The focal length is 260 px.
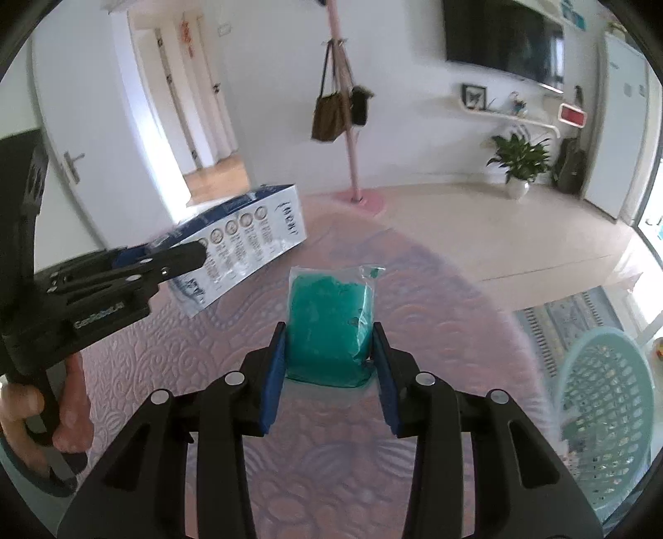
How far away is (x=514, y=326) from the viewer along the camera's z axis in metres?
0.157

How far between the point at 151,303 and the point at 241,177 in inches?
91.05

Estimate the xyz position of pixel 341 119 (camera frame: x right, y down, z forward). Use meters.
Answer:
(0.050, -0.742, 1.110)

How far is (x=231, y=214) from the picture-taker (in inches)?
7.05

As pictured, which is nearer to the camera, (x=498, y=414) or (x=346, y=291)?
(x=498, y=414)

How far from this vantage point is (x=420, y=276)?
0.199 m

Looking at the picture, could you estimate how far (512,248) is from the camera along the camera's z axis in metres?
1.151

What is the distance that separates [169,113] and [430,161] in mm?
2753

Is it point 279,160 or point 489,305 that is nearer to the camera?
point 489,305

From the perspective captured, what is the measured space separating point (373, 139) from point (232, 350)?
61.74 inches

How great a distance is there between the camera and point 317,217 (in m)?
0.272

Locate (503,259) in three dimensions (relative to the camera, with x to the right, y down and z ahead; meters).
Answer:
(0.891, -0.051, 1.107)

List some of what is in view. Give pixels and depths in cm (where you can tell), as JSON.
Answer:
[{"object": "carton", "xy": [248, 240], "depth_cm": 19.7}, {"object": "pale green openwork basket", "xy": [605, 418]}]

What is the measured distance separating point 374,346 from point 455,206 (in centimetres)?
160.5

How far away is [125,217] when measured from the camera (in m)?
1.189

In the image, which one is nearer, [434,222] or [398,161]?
[434,222]

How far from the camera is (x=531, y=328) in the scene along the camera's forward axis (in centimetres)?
46.3

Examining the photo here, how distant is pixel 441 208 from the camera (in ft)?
4.736
